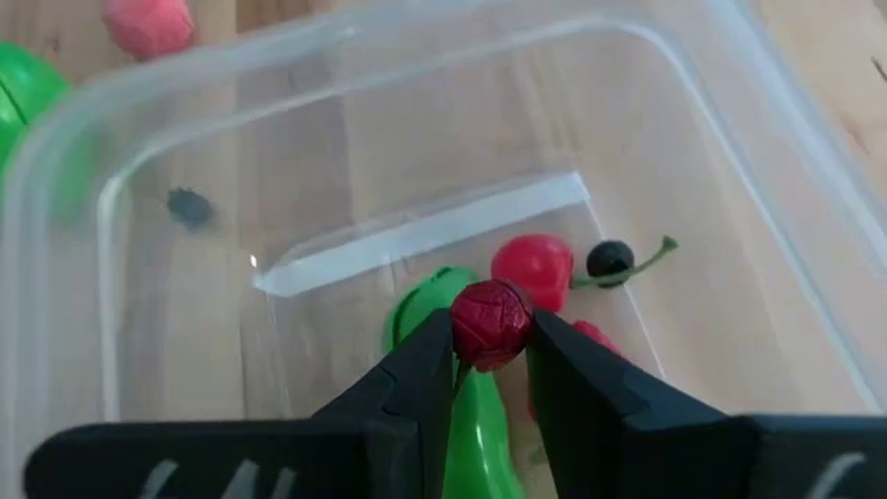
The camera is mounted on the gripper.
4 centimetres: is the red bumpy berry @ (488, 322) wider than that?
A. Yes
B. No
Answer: B
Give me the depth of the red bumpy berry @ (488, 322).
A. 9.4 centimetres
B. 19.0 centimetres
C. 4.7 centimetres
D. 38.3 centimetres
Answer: A
